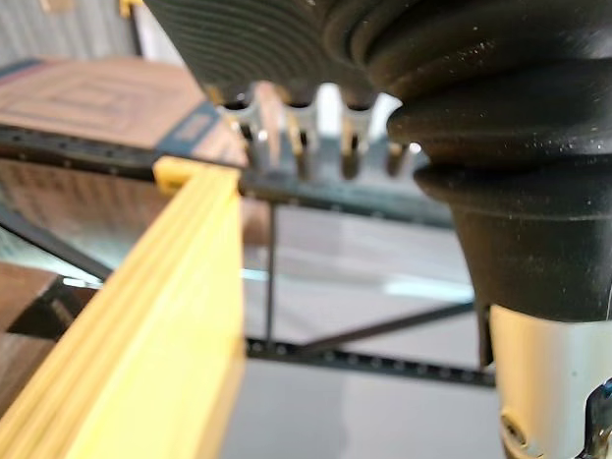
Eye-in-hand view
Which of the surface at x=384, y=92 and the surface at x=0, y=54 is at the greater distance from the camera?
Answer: The surface at x=0, y=54
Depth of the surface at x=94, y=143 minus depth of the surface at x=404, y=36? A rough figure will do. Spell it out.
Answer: Three hundred thirty-one millimetres
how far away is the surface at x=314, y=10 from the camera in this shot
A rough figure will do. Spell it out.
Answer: Sixty-four millimetres
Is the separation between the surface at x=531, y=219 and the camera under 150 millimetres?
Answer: Yep
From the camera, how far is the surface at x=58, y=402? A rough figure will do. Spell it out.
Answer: One hundred seventy-four millimetres
